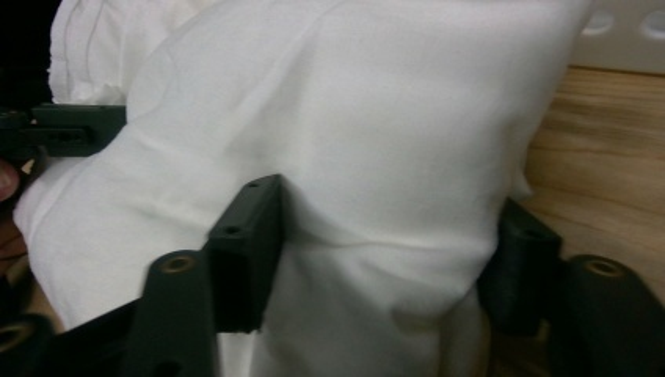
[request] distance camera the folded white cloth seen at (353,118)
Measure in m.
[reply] Close to 0.091 m.
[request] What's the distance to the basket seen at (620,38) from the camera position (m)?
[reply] 0.095 m from the camera.
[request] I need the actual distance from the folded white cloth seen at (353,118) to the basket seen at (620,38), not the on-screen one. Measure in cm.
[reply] About 7.9 cm.
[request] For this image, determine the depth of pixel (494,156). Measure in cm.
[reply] Around 7.7 cm.
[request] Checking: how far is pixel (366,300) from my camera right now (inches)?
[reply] 3.1 in or so.
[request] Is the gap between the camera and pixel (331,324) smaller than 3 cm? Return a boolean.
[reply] False
